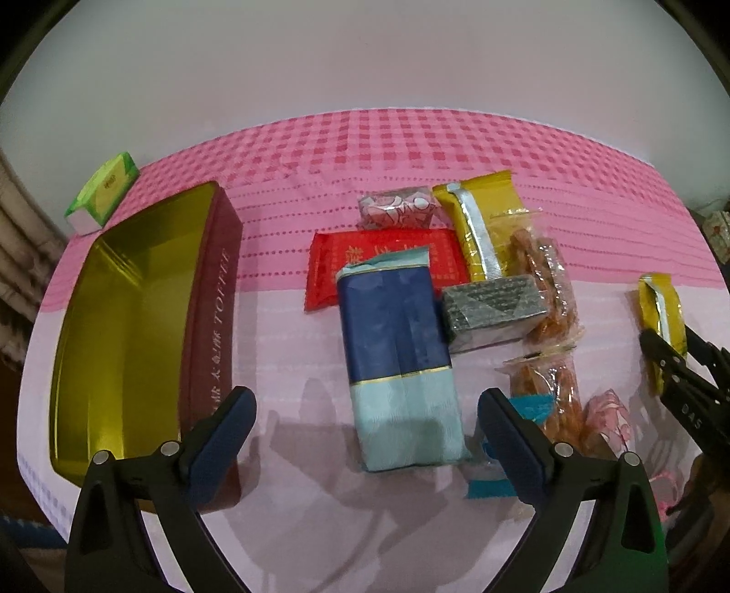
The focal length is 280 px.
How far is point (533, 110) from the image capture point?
0.288 metres

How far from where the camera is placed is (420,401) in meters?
0.128

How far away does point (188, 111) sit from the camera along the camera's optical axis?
0.935ft

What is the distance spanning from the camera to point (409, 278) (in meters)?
0.151

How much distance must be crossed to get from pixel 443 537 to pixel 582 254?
0.232 meters

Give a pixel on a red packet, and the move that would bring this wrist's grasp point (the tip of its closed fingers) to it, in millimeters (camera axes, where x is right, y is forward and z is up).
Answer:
(327, 267), offset (-24, 47, 60)

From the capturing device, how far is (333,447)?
0.137 metres

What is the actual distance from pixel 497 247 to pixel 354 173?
0.487 feet

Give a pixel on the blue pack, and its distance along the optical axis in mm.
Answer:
[397,361], 135 mm

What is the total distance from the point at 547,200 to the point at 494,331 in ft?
0.573

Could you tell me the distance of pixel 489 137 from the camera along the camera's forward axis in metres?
0.270

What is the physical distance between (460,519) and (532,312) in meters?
0.117

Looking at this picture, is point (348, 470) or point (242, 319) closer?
point (348, 470)

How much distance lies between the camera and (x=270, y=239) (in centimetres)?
21.0

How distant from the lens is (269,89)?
28.3 centimetres

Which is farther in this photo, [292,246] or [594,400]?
[292,246]

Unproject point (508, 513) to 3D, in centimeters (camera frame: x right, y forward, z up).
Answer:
(7.8, 10.8, -11.3)

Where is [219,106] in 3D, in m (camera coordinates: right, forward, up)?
(-0.214, 0.292, 0.295)

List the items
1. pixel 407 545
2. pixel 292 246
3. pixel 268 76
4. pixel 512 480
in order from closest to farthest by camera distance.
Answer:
pixel 512 480
pixel 407 545
pixel 292 246
pixel 268 76
